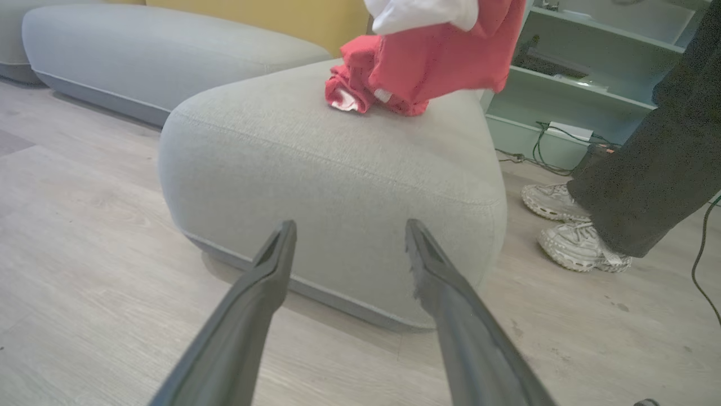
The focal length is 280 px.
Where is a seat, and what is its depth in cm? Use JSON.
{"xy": [337, 168], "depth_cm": 38.4}
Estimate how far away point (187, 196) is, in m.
0.482
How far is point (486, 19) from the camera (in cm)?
29.9
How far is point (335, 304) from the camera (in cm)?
52.6
